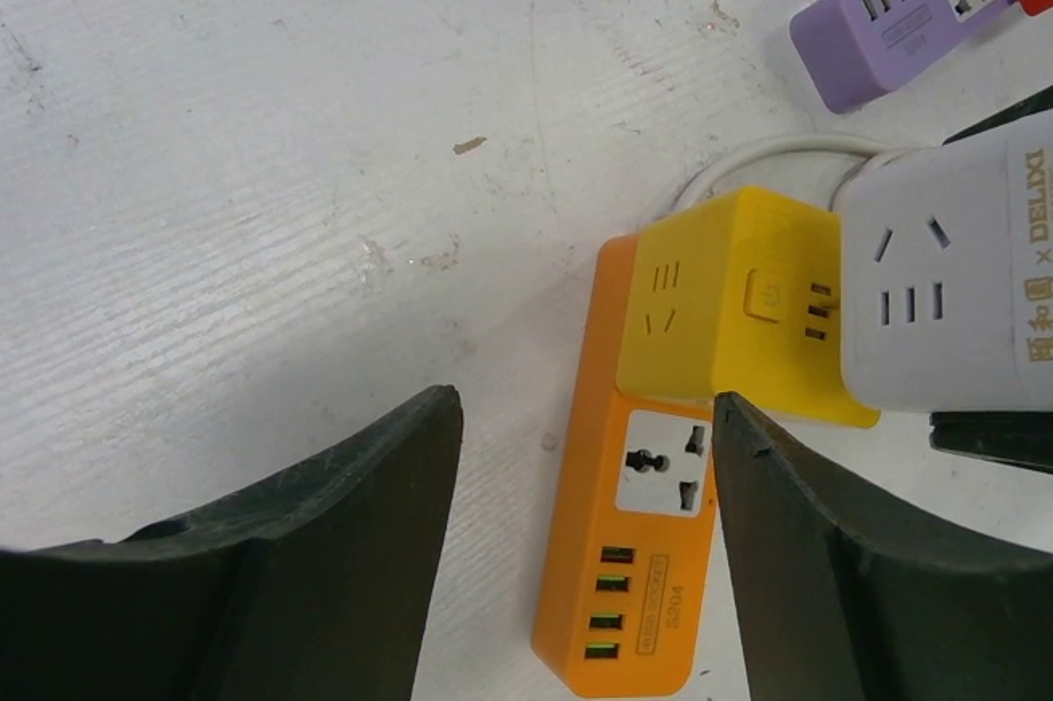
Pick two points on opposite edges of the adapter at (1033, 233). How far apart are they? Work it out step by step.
Physical size ≈ 5.5 cm
Edges: (1030, 116), (1039, 410)
Size in the image = √((1039 − 1030)² + (410 − 116)²) = 294 px
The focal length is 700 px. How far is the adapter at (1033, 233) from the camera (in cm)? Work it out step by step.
Distance from the camera = focal length × physical size / size in the image = 700 × 5.5 / 294 = 13.1 cm
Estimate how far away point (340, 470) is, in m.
0.10
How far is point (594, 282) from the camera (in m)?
0.26
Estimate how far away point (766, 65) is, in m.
0.30
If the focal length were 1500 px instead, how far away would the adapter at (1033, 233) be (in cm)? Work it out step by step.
Distance from the camera = focal length × physical size / size in the image = 1500 × 5.5 / 294 = 28.1 cm
